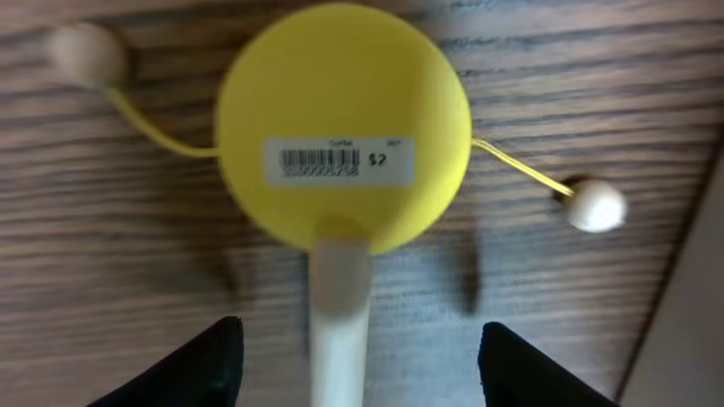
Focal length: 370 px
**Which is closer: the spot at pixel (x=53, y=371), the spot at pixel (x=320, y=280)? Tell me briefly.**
The spot at pixel (x=320, y=280), I think.

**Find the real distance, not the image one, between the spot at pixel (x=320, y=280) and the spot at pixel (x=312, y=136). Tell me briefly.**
I get 34 millimeters.

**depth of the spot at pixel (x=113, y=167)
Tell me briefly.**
86 millimeters from the camera.

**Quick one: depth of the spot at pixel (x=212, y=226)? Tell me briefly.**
Roughly 93 millimeters.

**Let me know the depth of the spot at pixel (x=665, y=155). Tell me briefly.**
The spot at pixel (x=665, y=155) sits about 81 millimeters away.

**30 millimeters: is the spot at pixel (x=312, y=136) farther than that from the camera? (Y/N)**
Y

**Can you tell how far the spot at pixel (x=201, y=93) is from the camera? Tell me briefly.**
78 millimeters.

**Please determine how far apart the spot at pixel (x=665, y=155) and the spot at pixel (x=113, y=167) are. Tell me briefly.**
roughly 127 millimeters

